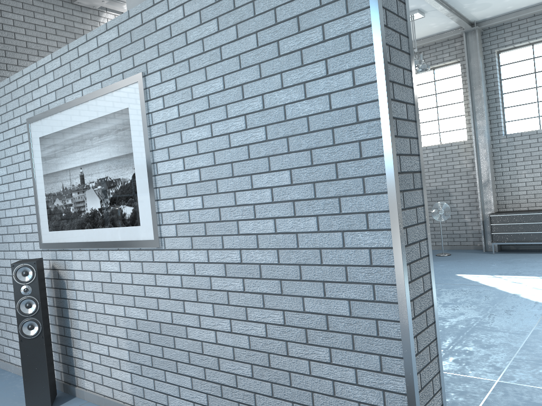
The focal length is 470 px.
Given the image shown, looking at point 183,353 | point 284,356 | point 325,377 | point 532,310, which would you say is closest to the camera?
point 325,377

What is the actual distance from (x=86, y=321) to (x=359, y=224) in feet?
7.54

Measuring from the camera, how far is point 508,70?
8254 mm

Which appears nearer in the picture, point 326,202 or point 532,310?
point 326,202

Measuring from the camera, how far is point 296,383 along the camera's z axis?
7.09 ft

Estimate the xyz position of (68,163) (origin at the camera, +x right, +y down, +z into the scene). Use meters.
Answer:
(-1.41, -0.28, 3.28)

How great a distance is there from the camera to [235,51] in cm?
225

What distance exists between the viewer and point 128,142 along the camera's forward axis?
2.82 meters

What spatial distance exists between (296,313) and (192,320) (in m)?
0.73

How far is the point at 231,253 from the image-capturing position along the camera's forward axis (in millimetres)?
2367

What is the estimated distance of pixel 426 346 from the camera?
1.93 metres

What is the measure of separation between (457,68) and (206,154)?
7.76m

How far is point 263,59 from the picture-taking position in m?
2.15

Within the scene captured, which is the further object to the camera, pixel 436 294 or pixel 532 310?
pixel 436 294

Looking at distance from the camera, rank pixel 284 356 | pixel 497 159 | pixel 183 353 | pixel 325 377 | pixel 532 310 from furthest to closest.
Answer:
pixel 497 159
pixel 532 310
pixel 183 353
pixel 284 356
pixel 325 377

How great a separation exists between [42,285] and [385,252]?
8.62 feet

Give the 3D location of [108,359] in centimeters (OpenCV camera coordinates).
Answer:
(-110, 105, 316)

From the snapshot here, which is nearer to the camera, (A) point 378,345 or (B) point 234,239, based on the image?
(A) point 378,345

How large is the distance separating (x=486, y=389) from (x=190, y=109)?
2.47 metres

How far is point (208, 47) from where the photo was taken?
236cm

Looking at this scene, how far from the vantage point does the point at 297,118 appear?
6.74 feet

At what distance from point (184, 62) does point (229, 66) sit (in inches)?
13.2

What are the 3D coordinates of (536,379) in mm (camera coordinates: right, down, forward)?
(1694, 1130, 2996)
